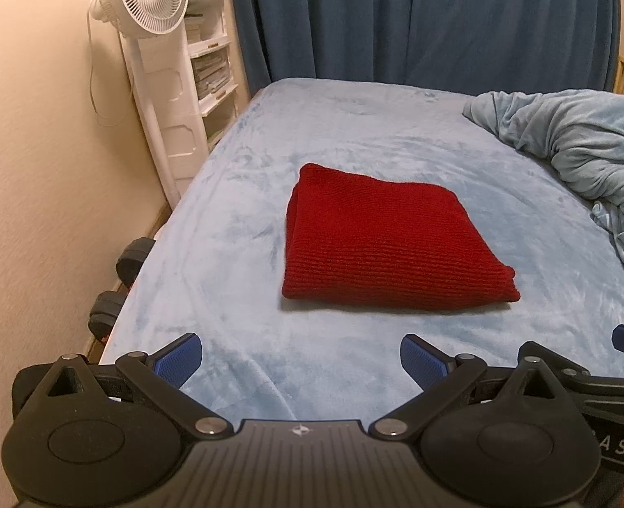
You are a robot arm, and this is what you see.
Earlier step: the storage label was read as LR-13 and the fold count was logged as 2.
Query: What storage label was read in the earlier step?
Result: The storage label was LR-13.
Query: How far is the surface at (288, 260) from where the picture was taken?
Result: 362 millimetres.
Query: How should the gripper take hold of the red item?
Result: Gently pinch a fold of the fabric
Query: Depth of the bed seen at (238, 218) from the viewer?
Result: 523 millimetres.
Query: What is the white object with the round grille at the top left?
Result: An electric fan
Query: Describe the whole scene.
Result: A folded red knitted item lies on a surface covered in pale blue, fleecy fabric, with more pale blue fabric bunched up on the right. A dark blue curtain hangs at the back, and a white fan and shelves stand by the wall on the left. Dark gripper parts with blue pads are visible at the bottom.
